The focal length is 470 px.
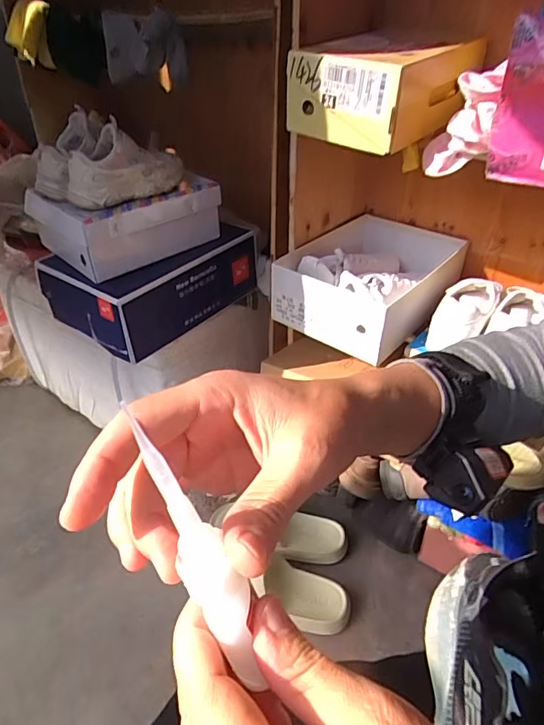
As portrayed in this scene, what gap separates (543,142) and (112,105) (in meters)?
0.862

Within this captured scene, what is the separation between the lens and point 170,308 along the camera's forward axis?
0.775m

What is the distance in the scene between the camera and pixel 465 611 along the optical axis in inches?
12.35

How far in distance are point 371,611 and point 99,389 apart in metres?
0.663

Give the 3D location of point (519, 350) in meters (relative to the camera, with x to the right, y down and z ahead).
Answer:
(0.171, -0.009, 0.328)

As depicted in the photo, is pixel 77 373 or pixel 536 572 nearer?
pixel 536 572

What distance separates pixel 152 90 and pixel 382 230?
22.58 inches

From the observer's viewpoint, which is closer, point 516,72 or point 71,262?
point 516,72

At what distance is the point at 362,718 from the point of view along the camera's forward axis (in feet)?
0.495

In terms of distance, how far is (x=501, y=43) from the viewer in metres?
0.663

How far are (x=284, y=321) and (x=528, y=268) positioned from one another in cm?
40.1

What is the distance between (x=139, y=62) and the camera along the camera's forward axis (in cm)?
79.7

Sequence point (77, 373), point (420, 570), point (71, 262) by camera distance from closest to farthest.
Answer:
point (71, 262)
point (420, 570)
point (77, 373)

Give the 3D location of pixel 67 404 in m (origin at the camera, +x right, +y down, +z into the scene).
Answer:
(-0.501, 0.102, 1.164)

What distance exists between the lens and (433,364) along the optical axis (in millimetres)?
290

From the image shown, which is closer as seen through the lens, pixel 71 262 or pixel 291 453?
pixel 291 453

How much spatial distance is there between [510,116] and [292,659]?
486 mm

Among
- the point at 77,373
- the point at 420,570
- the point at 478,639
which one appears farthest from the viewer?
the point at 77,373

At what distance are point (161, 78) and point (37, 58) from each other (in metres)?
0.251

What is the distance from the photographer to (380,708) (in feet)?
0.499

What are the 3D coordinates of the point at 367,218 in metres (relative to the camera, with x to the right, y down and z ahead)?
(0.178, -0.268, 0.883)

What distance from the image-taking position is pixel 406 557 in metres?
0.837

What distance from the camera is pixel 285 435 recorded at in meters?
0.199
